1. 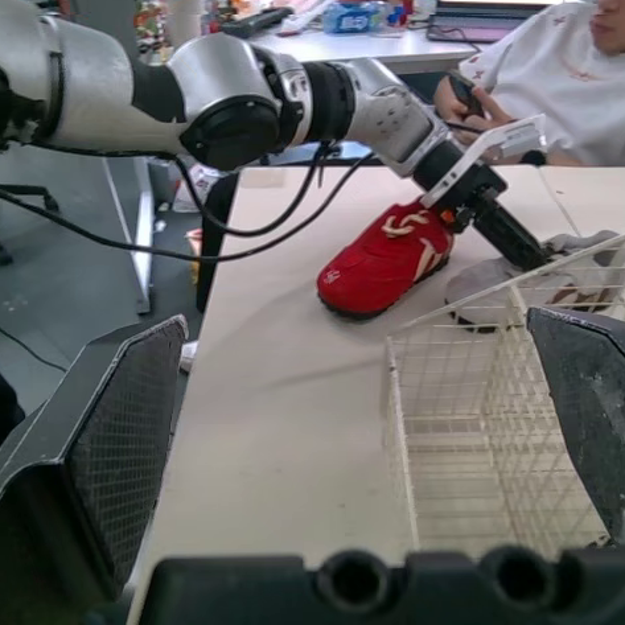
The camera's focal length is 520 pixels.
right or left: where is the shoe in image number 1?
right
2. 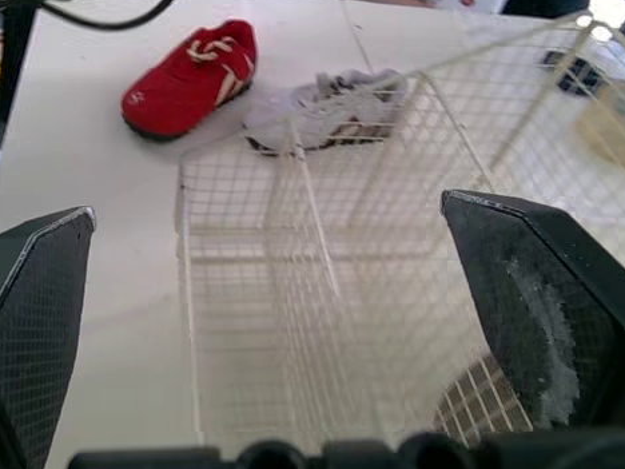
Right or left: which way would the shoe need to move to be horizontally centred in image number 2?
right
